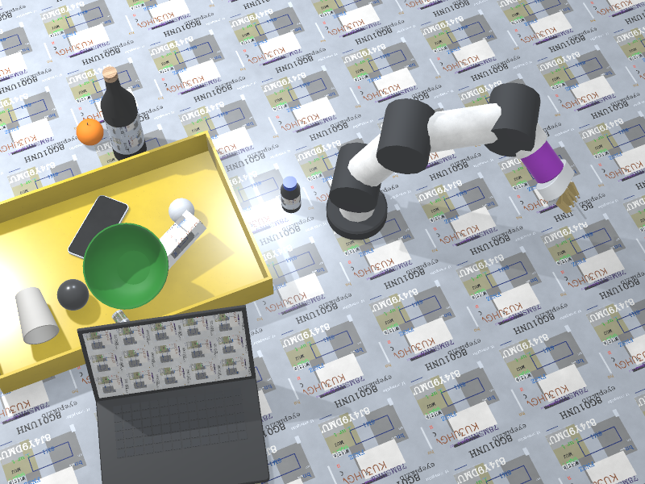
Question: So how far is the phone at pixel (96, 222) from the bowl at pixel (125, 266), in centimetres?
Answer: 17 cm.

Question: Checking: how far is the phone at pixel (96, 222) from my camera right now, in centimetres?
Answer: 287 cm.

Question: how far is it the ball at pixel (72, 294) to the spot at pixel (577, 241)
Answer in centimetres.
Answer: 109 cm.

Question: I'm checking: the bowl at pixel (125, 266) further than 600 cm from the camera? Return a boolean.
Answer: False

